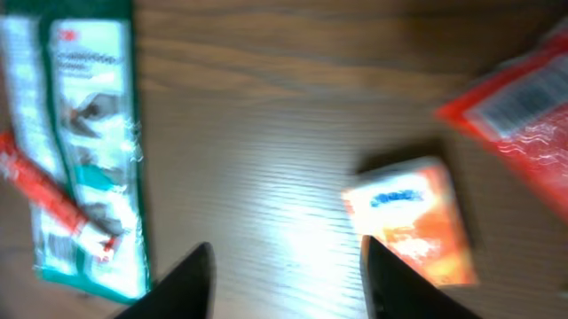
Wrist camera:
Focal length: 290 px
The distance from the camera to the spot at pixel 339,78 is 17.8 centimeters.
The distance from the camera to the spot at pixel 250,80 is 19.5 centimeters.
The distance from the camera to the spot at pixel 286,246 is 22.3 centimeters.
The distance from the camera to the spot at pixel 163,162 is 23.6 centimeters.
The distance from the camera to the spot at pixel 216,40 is 19.5 centimeters.
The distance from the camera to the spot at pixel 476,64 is 15.6 centimeters.
